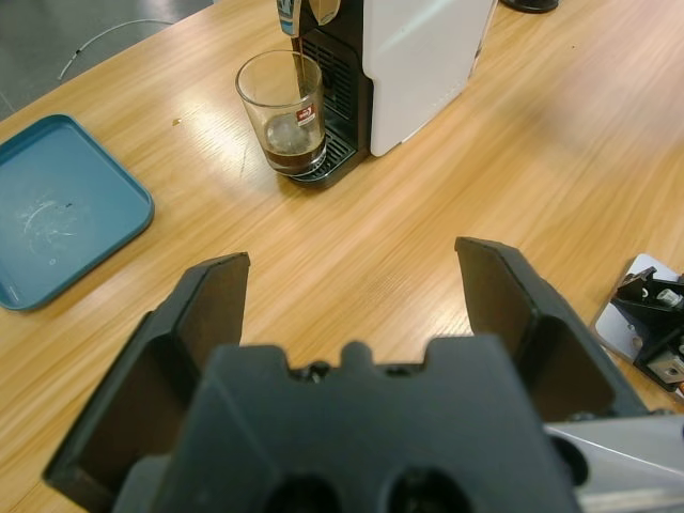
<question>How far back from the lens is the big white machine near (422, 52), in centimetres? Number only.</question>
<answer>28.8</answer>
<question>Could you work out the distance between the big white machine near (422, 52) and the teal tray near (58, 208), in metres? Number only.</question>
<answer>0.407</answer>
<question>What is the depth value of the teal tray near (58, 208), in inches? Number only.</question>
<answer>13.3</answer>
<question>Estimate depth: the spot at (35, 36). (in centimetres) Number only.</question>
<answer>177.0</answer>
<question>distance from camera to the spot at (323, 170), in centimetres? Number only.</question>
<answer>32.9</answer>
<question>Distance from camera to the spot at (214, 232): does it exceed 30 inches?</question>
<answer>no</answer>
